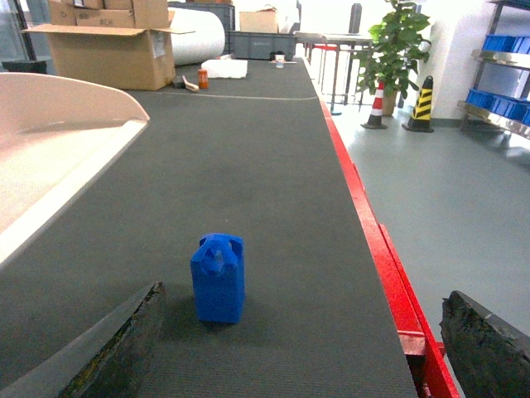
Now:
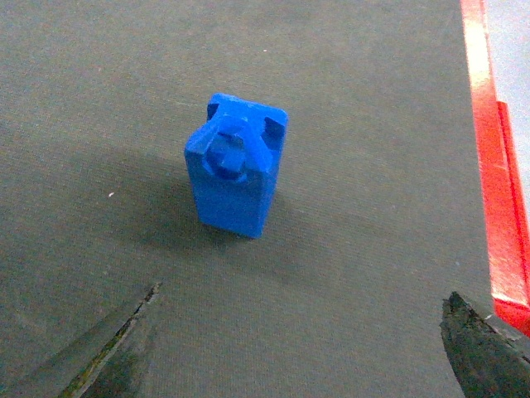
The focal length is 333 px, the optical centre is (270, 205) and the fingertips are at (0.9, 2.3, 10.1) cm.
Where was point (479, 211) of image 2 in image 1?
[378, 284]
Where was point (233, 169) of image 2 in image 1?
[217, 270]
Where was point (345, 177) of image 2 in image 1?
[289, 280]
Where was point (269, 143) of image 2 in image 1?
[235, 254]
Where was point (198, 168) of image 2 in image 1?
[198, 271]
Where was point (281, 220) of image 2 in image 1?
[252, 310]
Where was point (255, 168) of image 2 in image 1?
[229, 264]
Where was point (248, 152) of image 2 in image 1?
[224, 256]
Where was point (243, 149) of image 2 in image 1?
[221, 260]
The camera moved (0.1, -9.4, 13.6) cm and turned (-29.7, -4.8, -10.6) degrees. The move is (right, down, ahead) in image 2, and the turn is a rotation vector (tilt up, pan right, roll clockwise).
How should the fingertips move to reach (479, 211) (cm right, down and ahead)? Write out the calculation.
Match in image 1: (378, 284)
Lens distortion: small
With the camera's turn undone = (378, 284) rotated by (29.7, 4.8, 10.6) degrees = (409, 130)
Disparity in y = 130 - 211 = -81 px
Pixels from centre = 130 - 205 = -75 px
Depth = (focal length * move down - pixels from centre * move ahead) / disparity = (333 * (-9.4) - (-75) * 13.6) / (-81) = (-3130.2 - (-1020)) / (-81) = -2110.2 / (-81) = 26.1 cm
Right of the camera ≈ 16.6 cm
Down from the camera ≈ 0.5 cm
From the fingertips = (right, down, depth) - fingertips = (16.6, 0.5, 26.1) - (0.9, 2.3, 10.1) = (15.7, -1.8, 16.0) cm
Would the fingertips close on that exact spot? no
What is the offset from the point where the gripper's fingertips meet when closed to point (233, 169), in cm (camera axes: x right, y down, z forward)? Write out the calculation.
Match in image 1: (217, 270)
Lens distortion: small
With the camera's turn undone = (217, 270) rotated by (29.7, 4.8, 10.6) degrees = (249, 85)
Disparity in y = 85 - 169 = -84 px
Pixels from centre = 85 - 205 = -120 px
Depth = (focal length * move down - pixels from centre * move ahead) / disparity = (333 * (-9.4) - (-120) * 13.6) / (-84) = (-3130.2 - (-1632)) / (-84) = -1498.2 / (-84) = 17.8 cm
Right of the camera = (x - centre x) * depth / focal length = (233 - 270) * 17.8 / 333 = -2.0 cm
Down from the camera = (y - centre y) * depth / focal length = (169 - 205) * 17.8 / 333 = -1.9 cm
From the fingertips = (right, down, depth) - fingertips = (-2.0, -1.9, 17.8) - (0.9, 2.3, 10.1) = (-2.9, -4.2, 7.7) cm
Would the fingertips close on that exact spot? no
